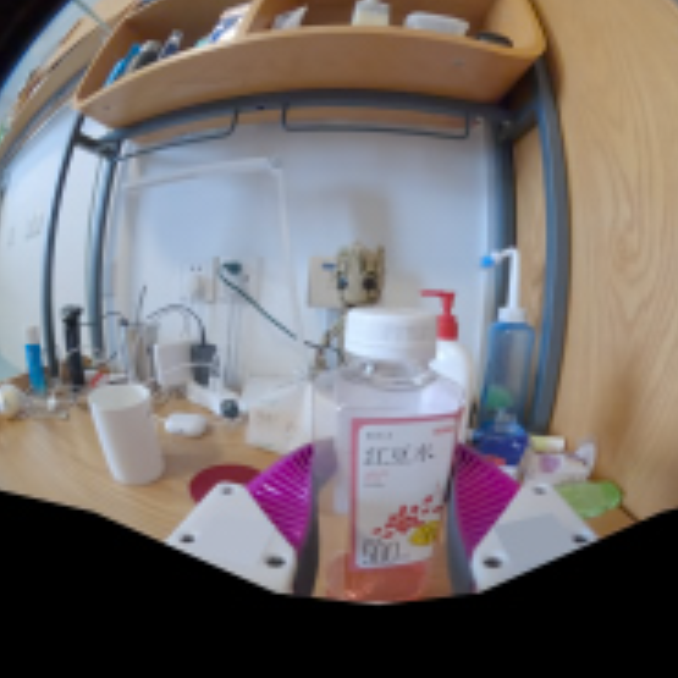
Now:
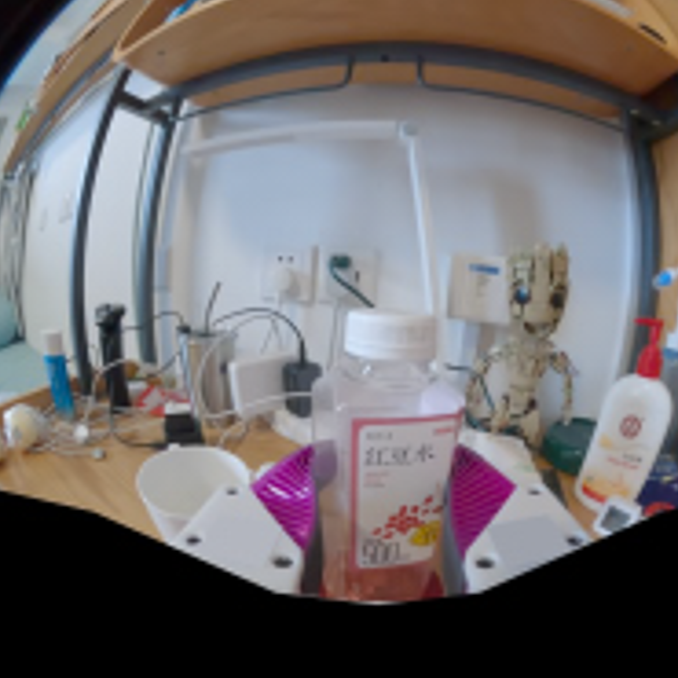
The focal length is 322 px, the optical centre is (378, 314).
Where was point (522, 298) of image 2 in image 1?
[342, 285]
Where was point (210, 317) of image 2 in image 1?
[141, 312]
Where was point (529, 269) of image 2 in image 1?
[347, 262]
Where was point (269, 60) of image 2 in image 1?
[181, 113]
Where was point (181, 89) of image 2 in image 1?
[122, 132]
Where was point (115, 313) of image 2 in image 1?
[75, 312]
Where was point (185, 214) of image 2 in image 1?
[124, 234]
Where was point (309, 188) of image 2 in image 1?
[212, 211]
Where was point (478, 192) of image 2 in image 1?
[338, 206]
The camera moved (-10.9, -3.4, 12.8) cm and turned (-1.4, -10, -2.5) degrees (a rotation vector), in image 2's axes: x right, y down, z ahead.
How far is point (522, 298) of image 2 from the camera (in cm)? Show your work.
In image 1: (342, 285)
Lens distortion: too large to triangulate
Depth ≈ 28.1 cm
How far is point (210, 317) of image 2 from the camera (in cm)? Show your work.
In image 1: (141, 312)
Lens distortion: too large to triangulate
Depth ≈ 48.5 cm
